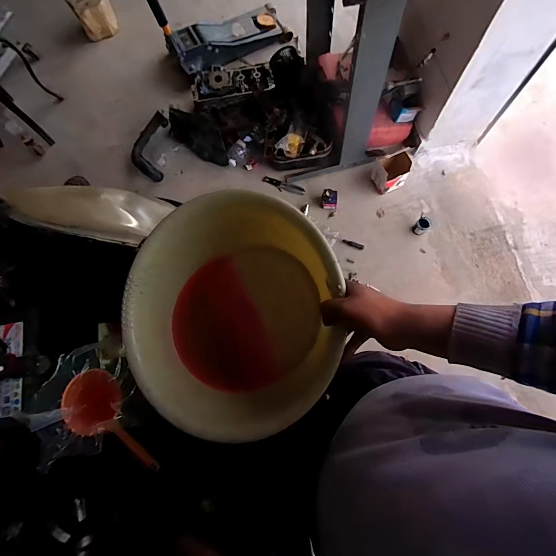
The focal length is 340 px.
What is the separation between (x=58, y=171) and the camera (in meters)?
1.704

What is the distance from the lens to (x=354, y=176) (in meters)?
1.596

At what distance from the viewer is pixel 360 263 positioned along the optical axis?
1519mm

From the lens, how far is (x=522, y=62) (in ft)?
3.802

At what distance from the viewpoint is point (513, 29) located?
3.529ft

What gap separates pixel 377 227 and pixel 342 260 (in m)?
0.224

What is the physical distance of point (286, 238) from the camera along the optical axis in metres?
0.602

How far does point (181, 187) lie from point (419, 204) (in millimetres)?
1145

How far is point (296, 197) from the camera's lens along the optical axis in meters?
1.597

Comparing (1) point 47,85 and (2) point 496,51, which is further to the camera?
(1) point 47,85

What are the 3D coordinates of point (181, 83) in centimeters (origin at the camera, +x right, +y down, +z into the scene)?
(-51.5, -104.5, 179.3)

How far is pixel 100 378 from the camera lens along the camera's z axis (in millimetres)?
624

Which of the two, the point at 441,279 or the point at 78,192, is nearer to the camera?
the point at 78,192

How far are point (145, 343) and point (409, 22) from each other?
1.738 metres

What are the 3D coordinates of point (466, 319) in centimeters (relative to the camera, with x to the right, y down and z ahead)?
(19.6, 4.3, 35.1)

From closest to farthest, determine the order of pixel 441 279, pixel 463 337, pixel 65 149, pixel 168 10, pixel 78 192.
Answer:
pixel 463 337
pixel 78 192
pixel 441 279
pixel 65 149
pixel 168 10

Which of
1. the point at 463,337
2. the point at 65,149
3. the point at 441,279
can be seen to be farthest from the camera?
the point at 65,149

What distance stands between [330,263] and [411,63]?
164.2 centimetres

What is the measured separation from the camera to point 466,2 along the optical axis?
1.082 metres

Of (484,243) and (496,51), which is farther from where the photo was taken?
(484,243)

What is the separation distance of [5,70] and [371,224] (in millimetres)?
1997

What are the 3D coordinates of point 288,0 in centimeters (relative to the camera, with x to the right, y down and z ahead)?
(6.4, -161.7, 194.3)

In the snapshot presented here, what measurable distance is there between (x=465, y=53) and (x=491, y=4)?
164 millimetres
